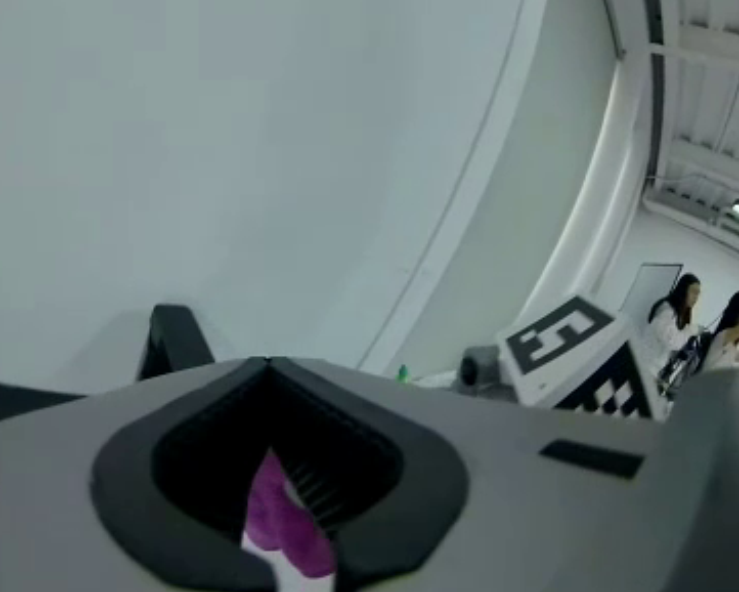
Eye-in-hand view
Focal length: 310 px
Looking at this photo, what's the depth of pixel (263, 1), in mm?
Answer: 188 millimetres.
Give the depth of pixel (279, 91) relative to the camera. I need it in mm.
Answer: 251 millimetres.
What depth does the camera see pixel (1, 89) at, in mm?
Answer: 89 millimetres.
Between pixel (457, 261) and pixel (107, 111), how far is it, in mm?
Answer: 1071 millimetres.
